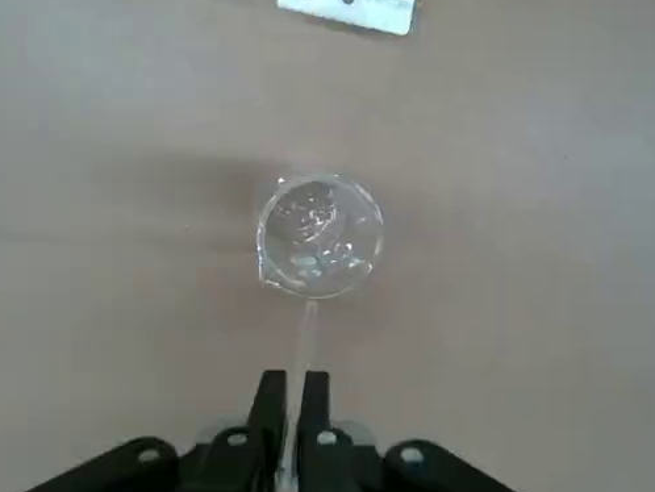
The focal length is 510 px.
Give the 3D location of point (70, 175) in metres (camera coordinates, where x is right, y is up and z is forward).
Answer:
(-0.184, 0.051, 0.362)

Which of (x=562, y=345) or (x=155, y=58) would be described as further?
(x=562, y=345)

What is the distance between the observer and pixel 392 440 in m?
0.476

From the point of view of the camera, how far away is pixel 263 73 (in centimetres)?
37.2

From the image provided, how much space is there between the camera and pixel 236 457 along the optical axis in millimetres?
103

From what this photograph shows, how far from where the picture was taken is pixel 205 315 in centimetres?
40.9

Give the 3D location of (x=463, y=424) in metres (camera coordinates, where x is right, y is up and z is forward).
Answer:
(0.129, -0.169, 0.488)

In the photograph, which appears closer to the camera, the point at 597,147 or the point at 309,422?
the point at 309,422

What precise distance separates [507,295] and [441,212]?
10.5cm

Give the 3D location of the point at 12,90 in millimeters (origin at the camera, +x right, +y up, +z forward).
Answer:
(-215, 106, 341)

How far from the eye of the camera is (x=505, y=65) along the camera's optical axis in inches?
16.13

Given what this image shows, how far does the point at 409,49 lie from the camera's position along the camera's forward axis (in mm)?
390

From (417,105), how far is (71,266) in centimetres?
29.2

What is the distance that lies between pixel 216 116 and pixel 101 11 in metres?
0.102

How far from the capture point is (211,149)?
378 millimetres

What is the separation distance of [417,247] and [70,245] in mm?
272

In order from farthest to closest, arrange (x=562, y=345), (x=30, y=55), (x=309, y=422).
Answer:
(x=562, y=345) > (x=30, y=55) > (x=309, y=422)

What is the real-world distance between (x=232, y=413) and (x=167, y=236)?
16.2 centimetres

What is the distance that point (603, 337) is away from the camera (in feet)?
1.638

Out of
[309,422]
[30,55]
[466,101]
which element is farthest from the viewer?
[466,101]

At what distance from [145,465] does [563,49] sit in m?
0.443

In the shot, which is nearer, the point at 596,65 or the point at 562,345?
the point at 596,65

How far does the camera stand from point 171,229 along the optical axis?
386 millimetres
